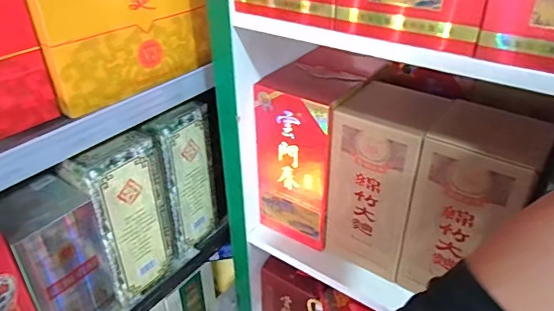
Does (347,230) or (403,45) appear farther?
(347,230)

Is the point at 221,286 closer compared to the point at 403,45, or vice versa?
the point at 403,45

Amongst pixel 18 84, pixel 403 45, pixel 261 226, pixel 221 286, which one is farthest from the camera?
pixel 221 286

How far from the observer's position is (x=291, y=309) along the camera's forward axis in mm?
854

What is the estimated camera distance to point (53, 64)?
0.52 m

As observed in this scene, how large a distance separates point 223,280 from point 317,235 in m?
0.47

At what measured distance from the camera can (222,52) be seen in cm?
59.9

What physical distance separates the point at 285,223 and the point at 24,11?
49.0 cm

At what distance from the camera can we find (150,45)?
1.991 feet

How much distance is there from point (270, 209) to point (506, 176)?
0.39 meters

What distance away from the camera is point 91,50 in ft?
1.78

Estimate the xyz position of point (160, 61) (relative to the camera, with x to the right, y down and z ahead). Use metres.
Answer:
(-0.168, -0.137, 0.629)

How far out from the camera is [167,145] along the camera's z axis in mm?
694

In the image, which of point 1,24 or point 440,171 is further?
point 440,171

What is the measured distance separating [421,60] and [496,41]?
72 millimetres

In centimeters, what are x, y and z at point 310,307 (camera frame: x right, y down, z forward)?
(6.3, 28.1, 80.0)

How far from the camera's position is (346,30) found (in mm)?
483

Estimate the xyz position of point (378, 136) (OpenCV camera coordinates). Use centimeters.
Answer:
(13.4, -2.6, 57.3)

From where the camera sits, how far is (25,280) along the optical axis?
0.56 m

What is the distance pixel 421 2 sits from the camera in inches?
16.61

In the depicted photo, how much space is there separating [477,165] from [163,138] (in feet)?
1.48

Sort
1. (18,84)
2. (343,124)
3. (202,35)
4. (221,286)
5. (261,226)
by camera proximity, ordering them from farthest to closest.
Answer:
(221,286) → (261,226) → (202,35) → (343,124) → (18,84)

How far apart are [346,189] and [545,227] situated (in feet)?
1.08
